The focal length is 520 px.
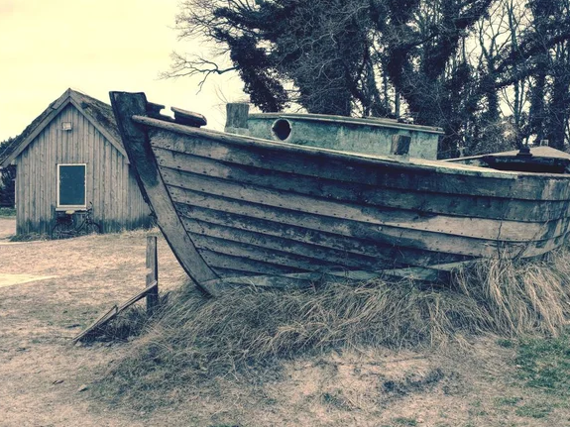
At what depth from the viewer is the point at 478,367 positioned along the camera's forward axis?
13.7 feet

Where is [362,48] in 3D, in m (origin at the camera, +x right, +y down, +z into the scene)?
(2.42, -5.19, 16.43)

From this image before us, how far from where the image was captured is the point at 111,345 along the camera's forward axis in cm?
518

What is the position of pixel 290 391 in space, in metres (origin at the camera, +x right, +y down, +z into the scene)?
(0.04, 1.32, 3.88)

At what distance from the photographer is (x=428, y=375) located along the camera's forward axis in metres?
4.00

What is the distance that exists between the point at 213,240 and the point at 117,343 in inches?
59.1

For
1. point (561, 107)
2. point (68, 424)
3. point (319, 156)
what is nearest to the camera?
point (68, 424)

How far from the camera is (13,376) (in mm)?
4497

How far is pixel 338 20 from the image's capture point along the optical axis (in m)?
15.8

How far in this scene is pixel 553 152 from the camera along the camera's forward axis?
845 centimetres

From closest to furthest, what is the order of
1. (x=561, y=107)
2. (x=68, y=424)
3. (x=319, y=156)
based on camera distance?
(x=68, y=424)
(x=319, y=156)
(x=561, y=107)

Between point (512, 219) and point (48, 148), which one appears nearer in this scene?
point (512, 219)

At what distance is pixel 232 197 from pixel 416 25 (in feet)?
55.2

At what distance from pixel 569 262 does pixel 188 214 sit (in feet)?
15.9

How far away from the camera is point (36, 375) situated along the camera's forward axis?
452cm

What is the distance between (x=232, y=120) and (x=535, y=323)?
11.6 ft

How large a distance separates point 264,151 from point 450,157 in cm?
1311

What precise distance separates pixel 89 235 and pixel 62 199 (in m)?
1.99

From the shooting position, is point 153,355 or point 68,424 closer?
point 68,424

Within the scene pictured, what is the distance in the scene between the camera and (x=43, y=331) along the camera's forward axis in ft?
19.0

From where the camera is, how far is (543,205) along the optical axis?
538 cm

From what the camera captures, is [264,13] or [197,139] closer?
[197,139]

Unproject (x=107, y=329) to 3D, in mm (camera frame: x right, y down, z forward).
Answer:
(-1838, 1201, 5410)
